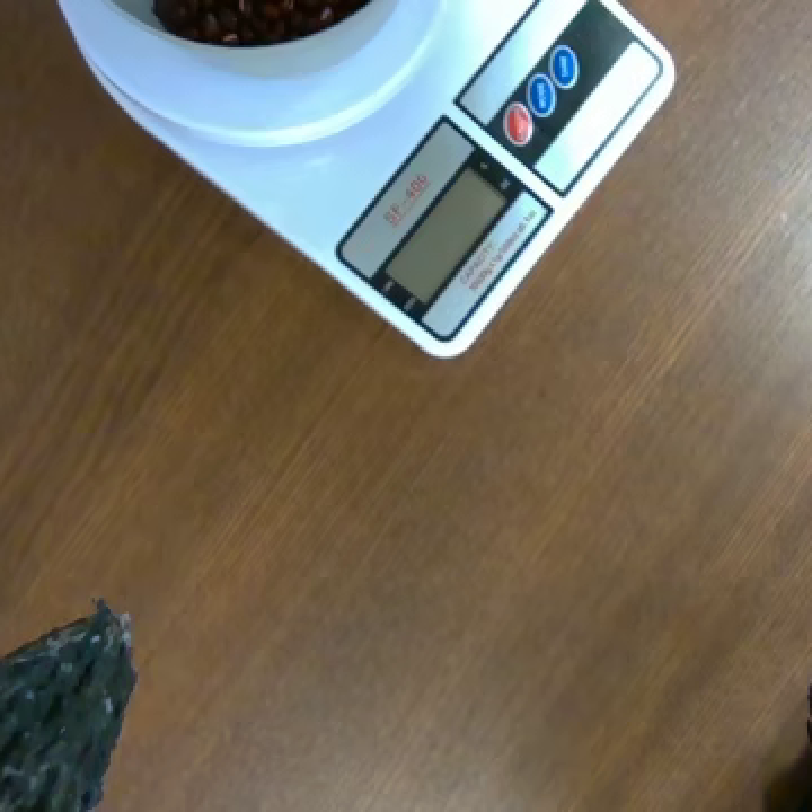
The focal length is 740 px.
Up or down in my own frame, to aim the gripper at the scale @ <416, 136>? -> The gripper should go up.
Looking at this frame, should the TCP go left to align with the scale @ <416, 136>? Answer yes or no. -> yes
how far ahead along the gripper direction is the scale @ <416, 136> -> It's 22.3 centimeters.
